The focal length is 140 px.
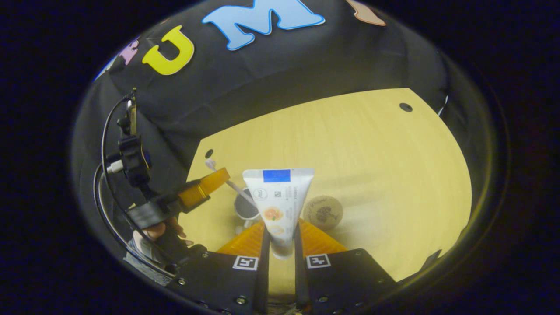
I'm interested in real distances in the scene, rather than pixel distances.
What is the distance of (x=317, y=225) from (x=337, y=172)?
0.15 meters

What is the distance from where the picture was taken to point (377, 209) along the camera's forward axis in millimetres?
233

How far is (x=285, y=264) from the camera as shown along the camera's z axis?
246 millimetres

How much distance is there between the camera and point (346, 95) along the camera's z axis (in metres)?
0.45

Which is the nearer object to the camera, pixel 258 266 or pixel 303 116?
pixel 258 266

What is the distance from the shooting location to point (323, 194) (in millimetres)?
302

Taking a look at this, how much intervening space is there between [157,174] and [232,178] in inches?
23.20

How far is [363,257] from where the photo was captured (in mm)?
61

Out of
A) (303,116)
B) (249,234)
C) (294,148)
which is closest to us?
(249,234)

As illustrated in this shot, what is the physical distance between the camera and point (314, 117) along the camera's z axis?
460mm

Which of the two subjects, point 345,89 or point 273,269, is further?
point 345,89

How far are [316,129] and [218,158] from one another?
0.41 meters

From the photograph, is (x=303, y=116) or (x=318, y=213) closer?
(x=318, y=213)

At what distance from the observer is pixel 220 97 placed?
1.757 ft

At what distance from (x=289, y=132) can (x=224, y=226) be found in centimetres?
39.6

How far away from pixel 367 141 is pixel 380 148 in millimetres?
46

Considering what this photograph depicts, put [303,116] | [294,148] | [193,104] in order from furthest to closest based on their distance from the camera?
[193,104]
[303,116]
[294,148]

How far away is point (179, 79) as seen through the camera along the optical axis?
1.384 ft

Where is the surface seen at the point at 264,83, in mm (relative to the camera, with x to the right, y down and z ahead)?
(-48, -384, 461)

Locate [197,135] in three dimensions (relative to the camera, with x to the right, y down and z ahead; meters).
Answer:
(-0.503, -0.258, 0.793)

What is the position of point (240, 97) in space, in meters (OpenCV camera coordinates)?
(-0.153, -0.359, 0.536)

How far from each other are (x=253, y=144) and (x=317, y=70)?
0.40m

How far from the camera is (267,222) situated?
10.9 cm
